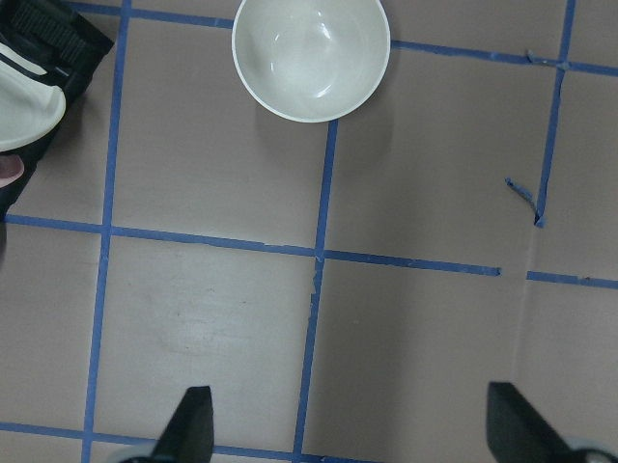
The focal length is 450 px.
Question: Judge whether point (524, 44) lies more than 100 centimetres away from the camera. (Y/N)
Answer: N.

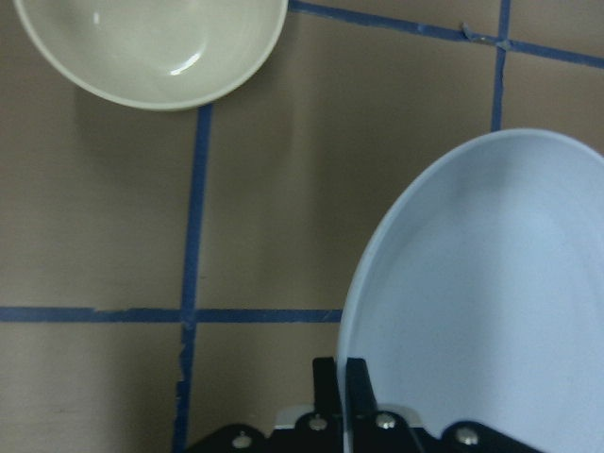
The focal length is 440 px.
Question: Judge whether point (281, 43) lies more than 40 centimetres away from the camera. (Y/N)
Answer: N.

